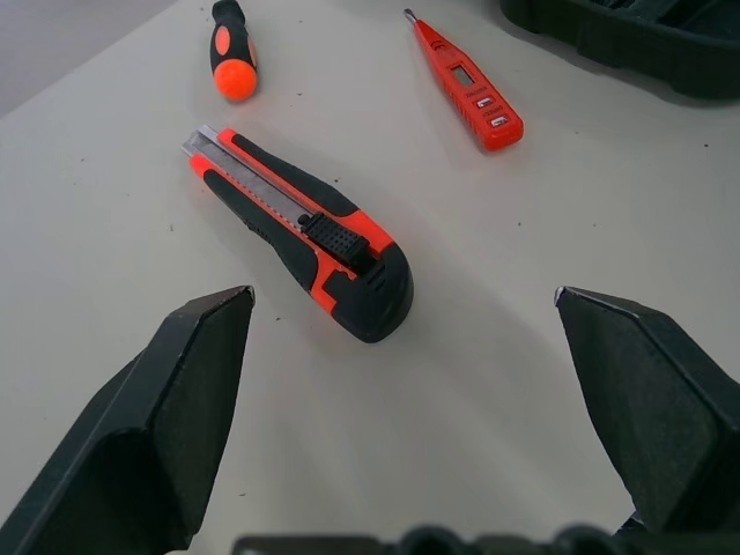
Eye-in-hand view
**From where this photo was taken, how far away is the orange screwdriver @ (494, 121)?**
The camera is 19.3 cm from the orange screwdriver @ (494, 121).

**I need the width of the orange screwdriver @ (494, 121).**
Probably around 1.9 cm.

